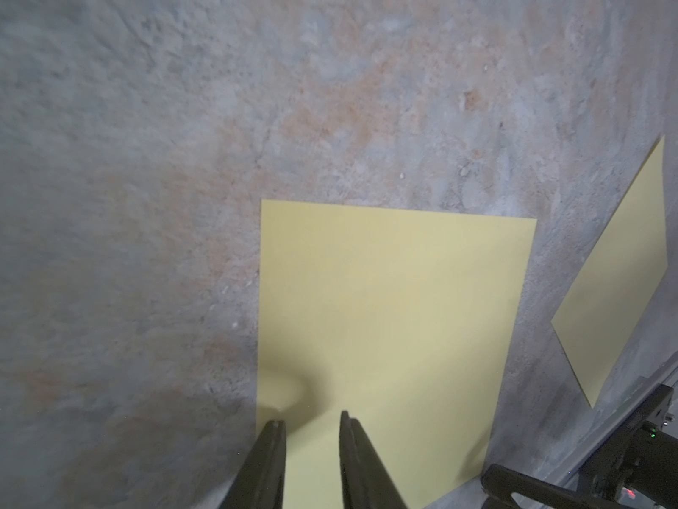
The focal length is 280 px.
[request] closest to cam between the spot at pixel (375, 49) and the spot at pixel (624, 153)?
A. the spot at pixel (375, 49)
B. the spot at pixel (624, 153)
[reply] A
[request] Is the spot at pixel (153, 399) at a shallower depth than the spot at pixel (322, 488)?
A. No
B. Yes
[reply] B
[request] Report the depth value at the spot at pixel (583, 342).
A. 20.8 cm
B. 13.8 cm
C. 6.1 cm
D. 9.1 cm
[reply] A
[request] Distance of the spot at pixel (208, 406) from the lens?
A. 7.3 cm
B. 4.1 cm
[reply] A
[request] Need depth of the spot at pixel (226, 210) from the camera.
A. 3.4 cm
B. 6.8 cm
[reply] B
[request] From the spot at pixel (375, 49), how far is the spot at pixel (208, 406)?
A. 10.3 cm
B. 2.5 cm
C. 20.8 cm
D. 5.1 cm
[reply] A
